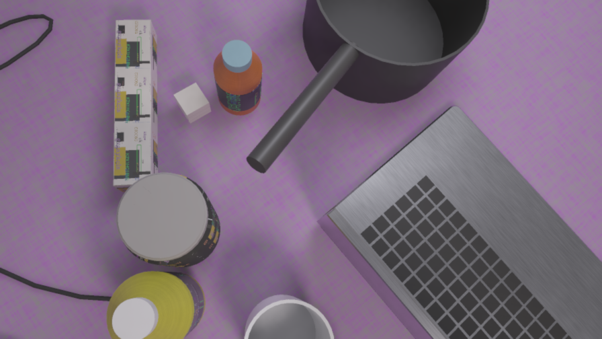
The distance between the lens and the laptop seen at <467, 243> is 54.1 cm.
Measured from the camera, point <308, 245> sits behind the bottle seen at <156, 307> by 17.9 cm.
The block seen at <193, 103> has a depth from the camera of 52.5 cm.
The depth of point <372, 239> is 52.8 cm.
